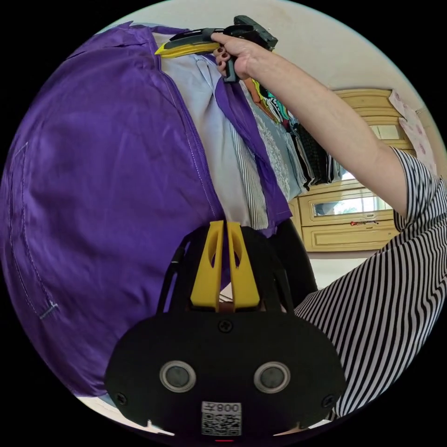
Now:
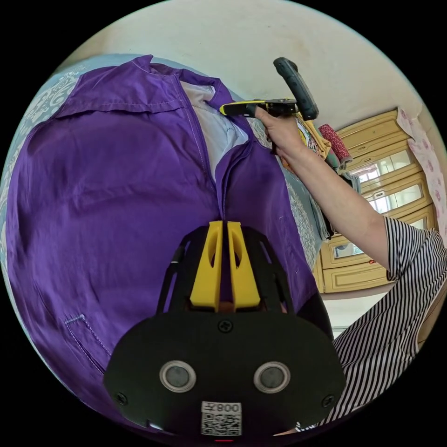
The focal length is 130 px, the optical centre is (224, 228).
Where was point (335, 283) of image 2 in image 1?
[314, 242]
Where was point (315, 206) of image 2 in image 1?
[291, 151]
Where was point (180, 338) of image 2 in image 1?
on the gripper
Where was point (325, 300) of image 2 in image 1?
hidden
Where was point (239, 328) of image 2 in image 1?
on the gripper
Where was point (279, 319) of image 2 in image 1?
on the gripper
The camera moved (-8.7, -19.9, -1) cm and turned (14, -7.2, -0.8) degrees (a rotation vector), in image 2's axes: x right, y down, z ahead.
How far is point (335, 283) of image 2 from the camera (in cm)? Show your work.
In image 1: (314, 242)
Lens distortion: too large to triangulate
Depth ≈ 138.9 cm
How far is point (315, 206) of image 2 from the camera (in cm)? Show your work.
In image 1: (291, 151)
Lens distortion: too large to triangulate
Depth ≈ 87.7 cm
